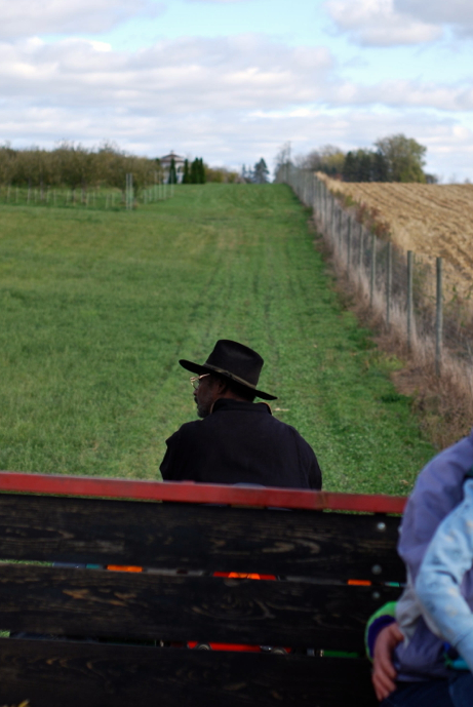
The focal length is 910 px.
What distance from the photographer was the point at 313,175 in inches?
2225

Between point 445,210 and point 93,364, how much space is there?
32602 millimetres

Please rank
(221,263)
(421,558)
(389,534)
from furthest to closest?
(221,263)
(389,534)
(421,558)

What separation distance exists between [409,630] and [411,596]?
0.31ft

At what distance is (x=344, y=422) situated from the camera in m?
10.6

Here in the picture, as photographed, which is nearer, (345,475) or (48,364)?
(345,475)

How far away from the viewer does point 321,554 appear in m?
2.72

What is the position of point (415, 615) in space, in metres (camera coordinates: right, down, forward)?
(0.46, 0.67, 2.34)

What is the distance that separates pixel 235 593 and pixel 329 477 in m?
5.49

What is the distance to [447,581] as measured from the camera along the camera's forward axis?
7.08ft

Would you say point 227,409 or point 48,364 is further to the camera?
point 48,364

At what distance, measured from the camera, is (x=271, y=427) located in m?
3.70

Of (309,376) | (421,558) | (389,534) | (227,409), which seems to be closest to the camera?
(421,558)

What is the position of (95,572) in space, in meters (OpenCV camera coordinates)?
(-0.42, 0.65, 2.75)

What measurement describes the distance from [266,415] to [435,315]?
9.17m

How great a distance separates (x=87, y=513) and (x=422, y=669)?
105 centimetres

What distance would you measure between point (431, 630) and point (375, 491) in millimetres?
5533

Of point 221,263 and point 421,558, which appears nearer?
point 421,558

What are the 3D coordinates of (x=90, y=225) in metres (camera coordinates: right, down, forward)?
(-6.71, -5.92, 41.81)

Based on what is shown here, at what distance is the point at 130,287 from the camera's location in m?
24.8

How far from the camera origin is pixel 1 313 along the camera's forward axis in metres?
18.9

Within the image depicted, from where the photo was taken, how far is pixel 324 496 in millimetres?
2672

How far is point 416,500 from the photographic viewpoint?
2345 millimetres
